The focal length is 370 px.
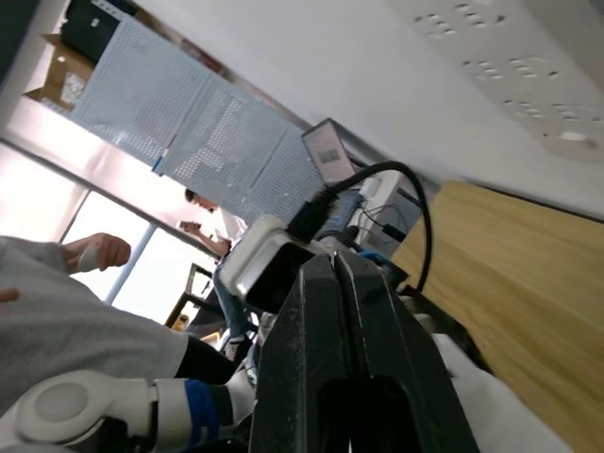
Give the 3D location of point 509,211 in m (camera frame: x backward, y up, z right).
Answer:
(-0.520, 0.020, 0.292)

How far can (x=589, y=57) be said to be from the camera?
0.16 meters

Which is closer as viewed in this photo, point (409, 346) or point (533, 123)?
point (409, 346)

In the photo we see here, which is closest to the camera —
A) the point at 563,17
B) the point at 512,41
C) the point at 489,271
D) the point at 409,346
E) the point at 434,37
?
the point at 409,346

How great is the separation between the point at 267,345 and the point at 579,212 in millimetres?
518

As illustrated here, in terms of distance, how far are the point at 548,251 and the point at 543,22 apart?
0.35m

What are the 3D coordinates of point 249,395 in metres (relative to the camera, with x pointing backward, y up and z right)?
(-0.381, -0.175, -0.055)

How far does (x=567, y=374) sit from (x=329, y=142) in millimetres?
838

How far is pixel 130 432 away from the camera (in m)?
0.31

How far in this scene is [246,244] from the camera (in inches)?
7.68

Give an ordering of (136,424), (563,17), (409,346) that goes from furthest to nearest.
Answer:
1. (136,424)
2. (563,17)
3. (409,346)

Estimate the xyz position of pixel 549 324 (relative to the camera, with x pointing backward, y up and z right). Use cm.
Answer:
(-38.4, -10.2, 25.9)

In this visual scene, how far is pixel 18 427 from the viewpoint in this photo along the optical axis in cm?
27.0

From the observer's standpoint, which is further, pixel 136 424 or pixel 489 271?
pixel 489 271

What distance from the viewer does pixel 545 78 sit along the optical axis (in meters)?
0.20

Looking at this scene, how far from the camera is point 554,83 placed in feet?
0.64

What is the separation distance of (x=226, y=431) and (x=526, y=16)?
392 millimetres

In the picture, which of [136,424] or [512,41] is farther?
[136,424]

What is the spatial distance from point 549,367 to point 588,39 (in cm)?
32.6

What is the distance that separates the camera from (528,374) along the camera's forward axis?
1.232ft

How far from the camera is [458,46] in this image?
219mm

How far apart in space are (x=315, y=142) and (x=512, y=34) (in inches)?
39.90

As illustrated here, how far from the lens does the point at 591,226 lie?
40.3 centimetres
